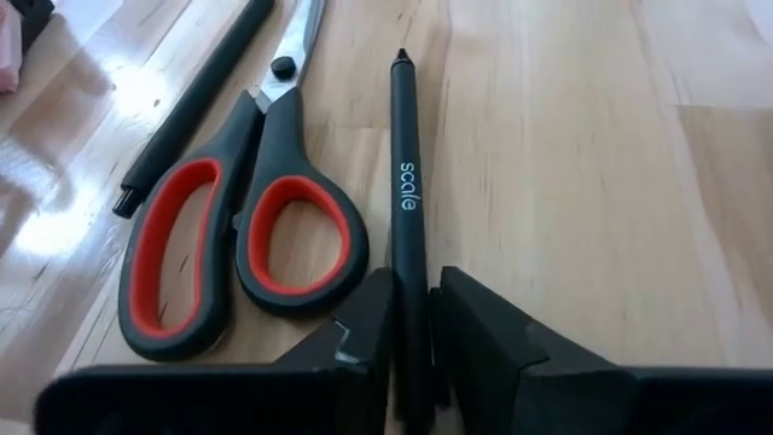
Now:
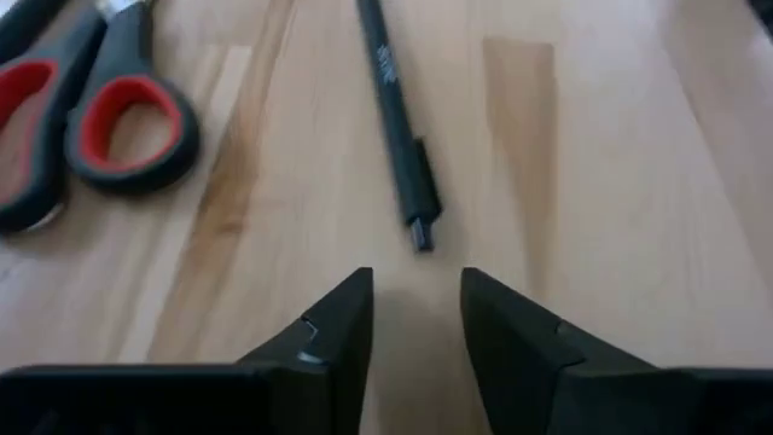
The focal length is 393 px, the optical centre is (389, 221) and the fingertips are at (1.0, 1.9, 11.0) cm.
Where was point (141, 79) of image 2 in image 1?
[302, 179]
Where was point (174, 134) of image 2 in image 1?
[344, 249]
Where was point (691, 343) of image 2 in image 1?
out of view
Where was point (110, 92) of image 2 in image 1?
[272, 195]
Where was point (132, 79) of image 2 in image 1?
[293, 179]
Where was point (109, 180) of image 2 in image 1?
[279, 304]
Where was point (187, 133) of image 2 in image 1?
[359, 248]
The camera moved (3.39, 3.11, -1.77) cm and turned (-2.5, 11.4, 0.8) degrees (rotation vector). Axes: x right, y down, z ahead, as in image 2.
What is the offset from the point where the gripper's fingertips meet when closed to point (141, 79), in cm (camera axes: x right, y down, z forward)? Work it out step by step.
Same point in image 1: (302, 179)
Lens distortion: small
Corrected for the turn = (302, 179) rotated by (2.5, -11.4, -0.8) degrees = (213, 160)
Disparity in y = 160 - 79 = 81 px
Pixels from centre = 160 - 221 = -61 px
Depth = (focal length * move down - pixels from centre * move ahead) / disparity = (393 * 3.11 - (-61) * (-1.77)) / 81 = (1222.23 - 107.97) / 81 = 1114.26 / 81 = 13.8 cm
Right of the camera = (x - centre x) * depth / focal length = (141 - 389) * 13.8 / 393 = -8.7 cm
Down from the camera = (y - centre y) * depth / focal length = (79 - 221) * 13.8 / 393 = -5.0 cm
Offset = (right, down, depth) - fingertips = (-8.7, -5.0, 13.8) - (1.0, 1.9, 11.0) = (-9.7, -6.9, 2.8) cm
If I closed now, would that point be between the fingertips? no
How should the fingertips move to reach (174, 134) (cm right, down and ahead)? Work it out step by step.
Same point in image 1: (344, 249)
Lens distortion: small
Corrected for the turn = (344, 249) rotated by (2.5, -11.4, -0.8) degrees = (262, 234)
Disparity in y = 234 - 134 = 100 px
Pixels from centre = 234 - 221 = 13 px
Depth = (focal length * move down - pixels from centre * move ahead) / disparity = (393 * 3.11 - 13 * (-1.77)) / 100 = (1222.23 - (-23.01)) / 100 = 1245.24 / 100 = 12.5 cm
Right of the camera = (x - centre x) * depth / focal length = (174 - 389) * 12.5 / 393 = -6.8 cm
Down from the camera = (y - centre y) * depth / focal length = (134 - 221) * 12.5 / 393 = -2.8 cm
Offset = (right, down, depth) - fingertips = (-6.8, -2.8, 12.5) - (1.0, 1.9, 11.0) = (-7.8, -4.7, 1.5) cm
If I closed now, would that point be between the fingertips? no
